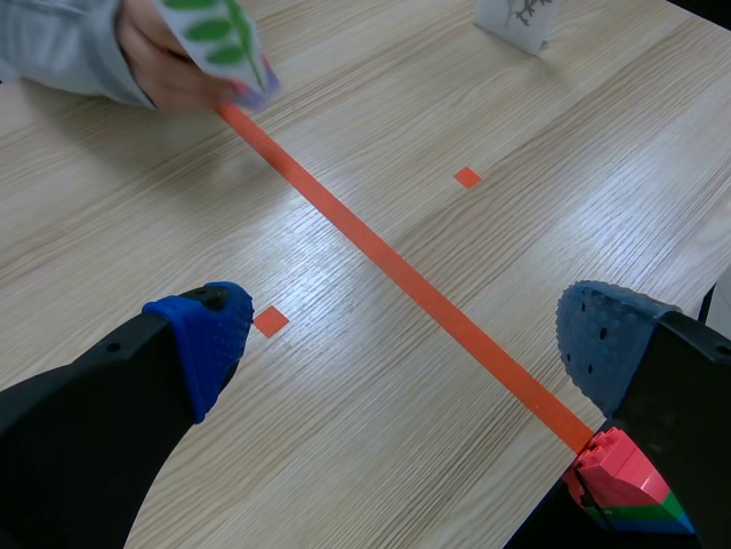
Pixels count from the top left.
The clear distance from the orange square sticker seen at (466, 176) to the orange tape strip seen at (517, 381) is 10 cm.
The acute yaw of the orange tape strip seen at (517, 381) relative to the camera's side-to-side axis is 48 degrees.
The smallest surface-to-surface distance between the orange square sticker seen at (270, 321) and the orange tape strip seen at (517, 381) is 8 cm.
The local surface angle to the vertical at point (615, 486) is 5 degrees.
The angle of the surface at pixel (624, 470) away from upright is 48 degrees.
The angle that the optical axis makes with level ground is 60 degrees.
